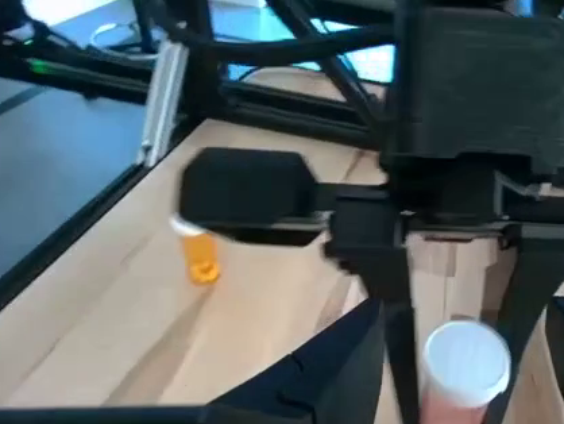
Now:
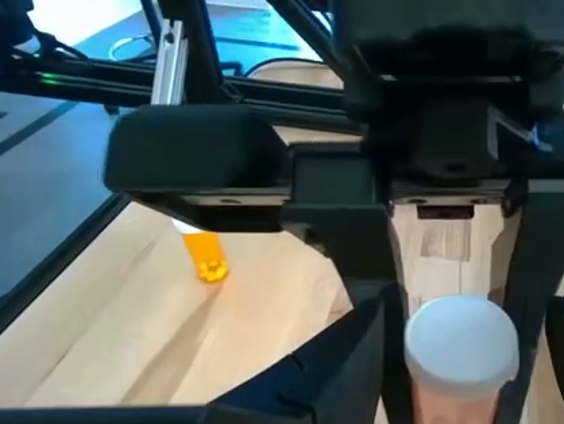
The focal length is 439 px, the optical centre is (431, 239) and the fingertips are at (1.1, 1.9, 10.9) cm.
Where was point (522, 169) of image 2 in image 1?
[518, 216]
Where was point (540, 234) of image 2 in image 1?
[531, 272]
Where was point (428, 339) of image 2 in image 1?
[440, 356]
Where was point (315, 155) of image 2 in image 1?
[350, 199]
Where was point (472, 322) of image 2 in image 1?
[474, 343]
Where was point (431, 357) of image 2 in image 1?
[440, 369]
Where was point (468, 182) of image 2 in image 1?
[473, 224]
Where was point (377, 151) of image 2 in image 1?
[402, 197]
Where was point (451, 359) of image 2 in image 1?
[457, 373]
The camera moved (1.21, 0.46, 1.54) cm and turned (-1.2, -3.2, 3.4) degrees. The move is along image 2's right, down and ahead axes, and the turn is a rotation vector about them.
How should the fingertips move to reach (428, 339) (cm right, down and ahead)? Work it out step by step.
Same point in image 1: (440, 356)
Lens distortion: small
Without the rotation = (440, 356) rotated by (1.2, 3.2, -3.4) degrees = (471, 345)
Parallax in x = 471 - 428 = 43 px
Pixels from centre = 471 - 431 = 40 px
Depth = (focal length · move right - pixels from centre · move ahead) / parallax = (439 · 1.21 - 40 · 1.54) / 43 = (531.19 - 61.6) / 43 = 469.59 / 43 = 10.9 cm
Right of the camera = (x - centre x) · depth / focal length = (428 - 431) · 10.9 / 439 = -0.1 cm
Down from the camera = (y - centre y) · depth / focal length = (339 - 239) · 10.9 / 439 = 2.5 cm
From the fingertips = (right, down, depth) - fingertips = (-0.1, 2.5, 10.9) - (1.1, 1.9, 10.9) = (-1.2, 0.6, 0.0) cm
If I closed now, would that point be between the fingertips? yes
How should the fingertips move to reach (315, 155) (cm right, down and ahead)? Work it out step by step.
Same point in image 1: (350, 199)
Lens distortion: small
Without the rotation = (350, 199) rotated by (1.2, 3.2, -3.4) degrees = (372, 194)
Parallax in x = 372 - 315 = 57 px
Pixels from centre = 372 - 431 = -59 px
Depth = (focal length · move right - pixels from centre · move ahead) / parallax = (439 · 1.21 - (-59) · 1.54) / 57 = (531.19 - (-90.86)) / 57 = 622.05 / 57 = 10.9 cm
Right of the camera = (x - centre x) · depth / focal length = (315 - 431) · 10.9 / 439 = -2.9 cm
Down from the camera = (y - centre y) · depth / focal length = (155 - 239) · 10.9 / 439 = -2.1 cm
From the fingertips = (right, down, depth) - fingertips = (-2.9, -2.1, 10.9) - (1.1, 1.9, 10.9) = (-4.0, -4.0, 0.0) cm
If I closed now, would that point be between the fingertips? no
